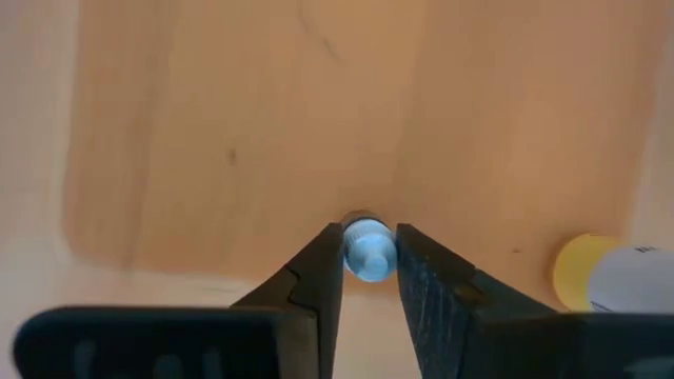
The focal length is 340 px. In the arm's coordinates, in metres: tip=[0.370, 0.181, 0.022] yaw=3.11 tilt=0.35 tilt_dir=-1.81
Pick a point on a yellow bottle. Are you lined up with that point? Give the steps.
Yellow bottle: at (582, 272)
Spot straight below the gripper: (370, 247)
Gap right in the picture ≈ 0.083 m
Gap up in the picture ≈ -0.012 m
Picture right, in the arm's axes = (cos(yaw), sin(yaw)) = (cos(3.11), sin(3.11)) = (-1.000, 0.032)
Picture up, in the arm's axes = (-sin(yaw), cos(yaw)) = (-0.032, -1.000)
Move = gap right × picture right + gap up × picture up = 0.083 × (-1.000, 0.032) + (-0.012) × (-0.032, -1.000) = (-0.083, 0.015) m
Goal = tip + move = (0.370, 0.181) + (-0.083, 0.015) = (0.287, 0.196) m
Length of the move = √((-0.083)² + 0.015²) = 0.084 m
Lined up (within 0.02 m)? 0.084 ≥ 0.02, so no
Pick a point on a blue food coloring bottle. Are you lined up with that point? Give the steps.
Blue food coloring bottle: at (368, 254)
Spot straight below the gripper: (370, 247)
Gap right in the picture ≈ -0.002 m
Gap up in the picture ≈ 0.000 m
Picture right, in the arm's axes = (cos(yaw), sin(yaw)) = (cos(3.11), sin(3.11)) = (-1.000, 0.032)
Picture up, in the arm's axes = (-sin(yaw), cos(yaw)) = (-0.032, -1.000)
Move = gap right × picture right + gap up × picture up = -0.002 × (-1.000, 0.032) + 0.000 × (-0.032, -1.000) = (0.002, 0.000) m
Goal = tip + move = (0.370, 0.181) + (0.002, 0.000) = (0.372, 0.181) m
Length of the move = √(0.002² + 0.000²) = 0.002 m
Lined up (within 0.02 m)? 0.002 < 0.02, so yes
